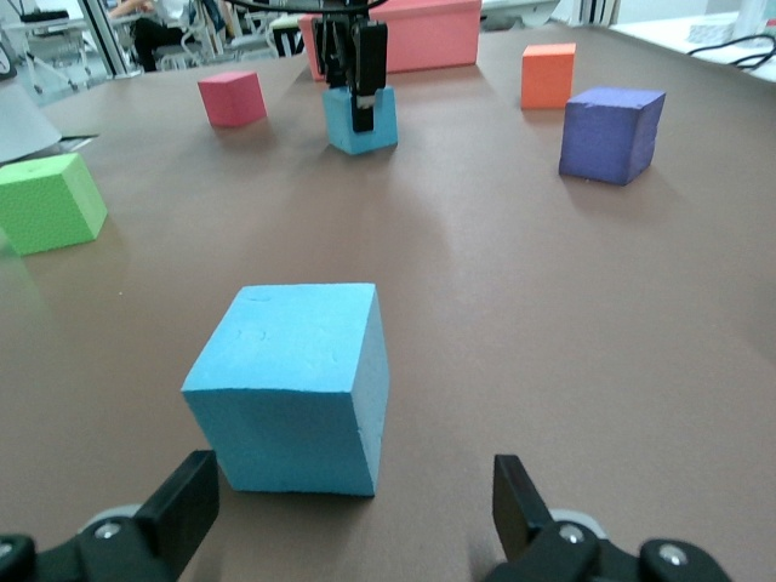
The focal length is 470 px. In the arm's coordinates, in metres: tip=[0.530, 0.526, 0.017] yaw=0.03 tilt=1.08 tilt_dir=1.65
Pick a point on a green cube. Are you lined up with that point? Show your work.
Green cube: at (52, 206)
Spot straight below the gripper: (360, 463)
Gap right in the image ≈ -0.263 m
Gap up in the image ≈ 0.257 m
Image right, in the arm's axes = (cos(yaw), sin(yaw)) = (cos(0.03), sin(0.03)) = (1.000, 0.030)
Image up, in the arm's axes = (-sin(yaw), cos(yaw)) = (-0.030, 1.000)
Move = gap right × image right + gap up × image up = -0.263 × (1.000, 0.030) + 0.257 × (-0.030, 1.000) = (-0.271, 0.249) m
Target = tip + move = (0.530, 0.526) + (-0.271, 0.249) = (0.259, 0.775) m
Distance to move = √((-0.271)² + 0.249²) = 0.368 m
Lined up (within 0.02 m)? 0.368 ≥ 0.02, so no
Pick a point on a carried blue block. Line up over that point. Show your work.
Carried blue block: at (383, 136)
Spot straight below the gripper: (360, 463)
Gap right in the image ≈ 0.007 m
Gap up in the image ≈ 0.430 m
Image right, in the arm's axes = (cos(yaw), sin(yaw)) = (cos(0.03), sin(0.03)) = (1.000, 0.030)
Image up, in the arm's axes = (-sin(yaw), cos(yaw)) = (-0.030, 1.000)
Move = gap right × image right + gap up × image up = 0.007 × (1.000, 0.030) + 0.430 × (-0.030, 1.000) = (-0.006, 0.430) m
Target = tip + move = (0.530, 0.526) + (-0.006, 0.430) = (0.524, 0.956) m
Distance to move = √((-0.006)² + 0.430²) = 0.430 m
Lined up before the move (within 0.02 m)? 0.430 ≥ 0.02, so no
